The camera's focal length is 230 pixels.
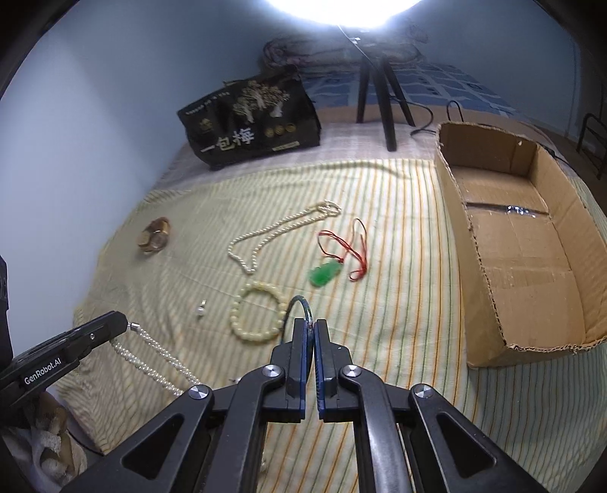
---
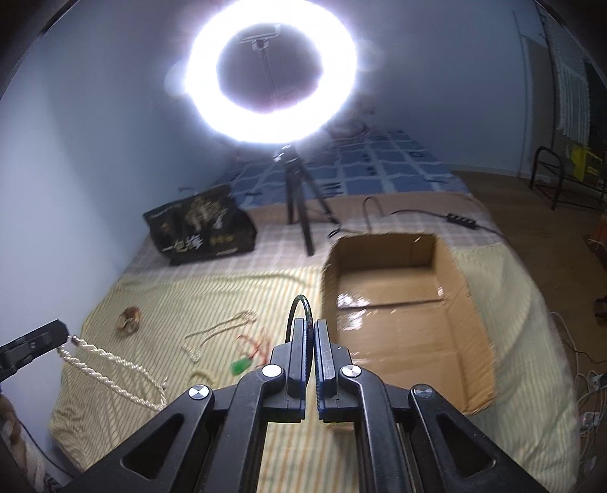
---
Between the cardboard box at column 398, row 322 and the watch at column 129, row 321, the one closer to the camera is the cardboard box.
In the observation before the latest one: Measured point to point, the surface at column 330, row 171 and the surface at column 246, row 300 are 20.0 cm apart.
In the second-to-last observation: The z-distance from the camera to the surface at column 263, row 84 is 28.0 cm.
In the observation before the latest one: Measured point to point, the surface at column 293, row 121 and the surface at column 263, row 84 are 8.1 cm apart.
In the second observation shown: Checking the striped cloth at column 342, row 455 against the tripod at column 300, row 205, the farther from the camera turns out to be the tripod.
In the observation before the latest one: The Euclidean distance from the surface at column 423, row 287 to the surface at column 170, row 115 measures 71.5 cm.
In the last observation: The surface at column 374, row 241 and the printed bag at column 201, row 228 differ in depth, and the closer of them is the surface at column 374, row 241.
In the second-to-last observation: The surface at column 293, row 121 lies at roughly 32.5 cm from the camera.
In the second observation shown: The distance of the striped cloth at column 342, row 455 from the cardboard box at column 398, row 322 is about 18.1 cm.
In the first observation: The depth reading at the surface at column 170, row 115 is 47.9 cm.
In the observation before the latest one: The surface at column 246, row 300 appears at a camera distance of 21.8 cm.
